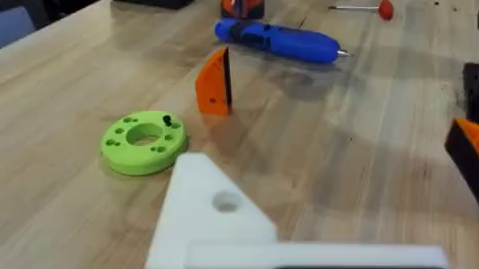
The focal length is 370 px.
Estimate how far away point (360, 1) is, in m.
0.784
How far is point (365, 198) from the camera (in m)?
0.363
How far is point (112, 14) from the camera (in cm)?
70.6
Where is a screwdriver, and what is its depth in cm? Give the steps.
Pixel: (309, 47)
Opposite edges: (215, 31), (347, 53)
Size in the image = √((347 − 215)² + (53 − 31)²) = 134 px
Physical size ≈ 21.6 cm
Distance from the camera = focal length × physical size / size in the image = 370 × 21.6 / 134 = 59.6 cm
